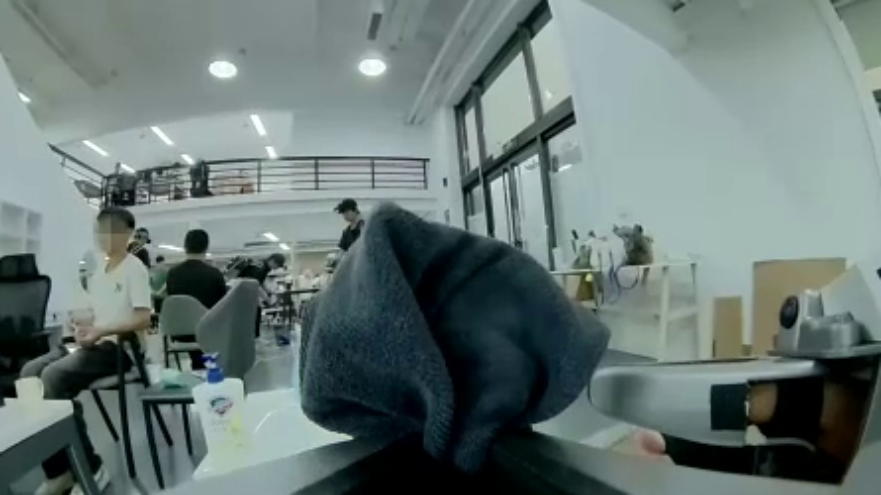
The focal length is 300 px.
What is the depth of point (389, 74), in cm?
503.3
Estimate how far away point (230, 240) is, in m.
5.023
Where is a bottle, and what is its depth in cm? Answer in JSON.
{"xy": [218, 398], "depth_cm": 43.0}
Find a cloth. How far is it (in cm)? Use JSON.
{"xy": [438, 333], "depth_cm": 10.0}
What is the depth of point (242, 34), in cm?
321.5
